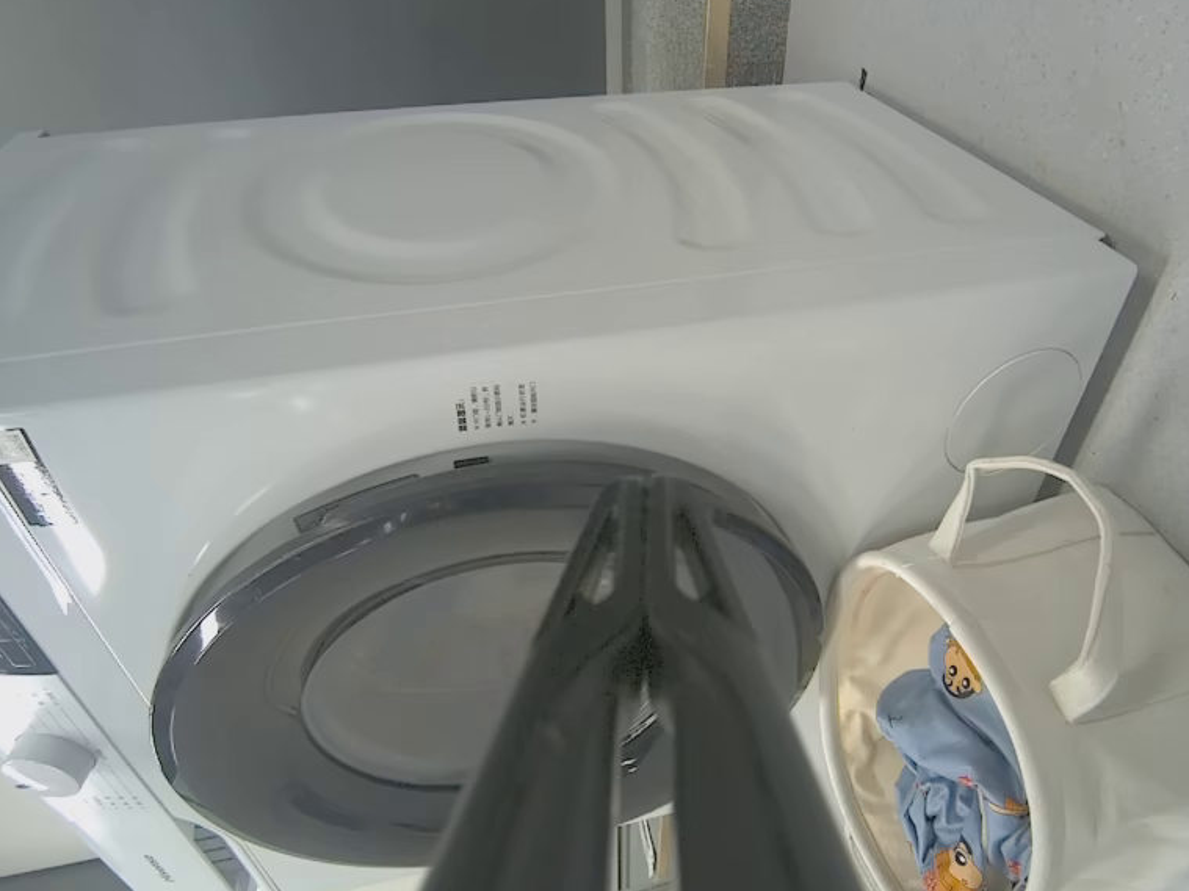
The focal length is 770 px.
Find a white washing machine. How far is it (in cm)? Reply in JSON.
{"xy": [188, 439], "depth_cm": 42.6}
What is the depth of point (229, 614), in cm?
45.2
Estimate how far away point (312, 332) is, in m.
0.438
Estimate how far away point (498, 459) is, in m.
0.464
